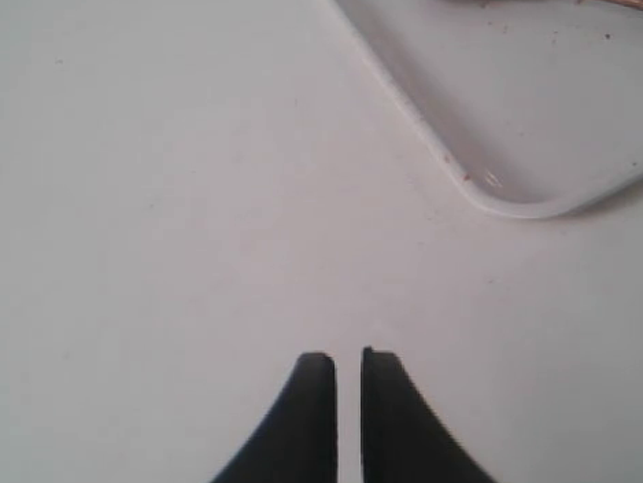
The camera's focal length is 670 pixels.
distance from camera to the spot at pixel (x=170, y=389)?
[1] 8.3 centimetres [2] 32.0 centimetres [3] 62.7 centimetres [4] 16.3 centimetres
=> 2
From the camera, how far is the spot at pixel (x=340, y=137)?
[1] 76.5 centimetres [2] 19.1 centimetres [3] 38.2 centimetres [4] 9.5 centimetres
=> 3
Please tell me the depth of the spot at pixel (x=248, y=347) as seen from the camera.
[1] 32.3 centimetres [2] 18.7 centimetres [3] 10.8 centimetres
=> 1
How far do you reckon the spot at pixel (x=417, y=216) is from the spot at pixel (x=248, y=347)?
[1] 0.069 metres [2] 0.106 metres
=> 2
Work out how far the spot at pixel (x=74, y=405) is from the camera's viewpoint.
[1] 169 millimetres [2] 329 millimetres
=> 2
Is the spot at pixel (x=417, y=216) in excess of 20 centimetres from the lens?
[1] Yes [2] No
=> 1
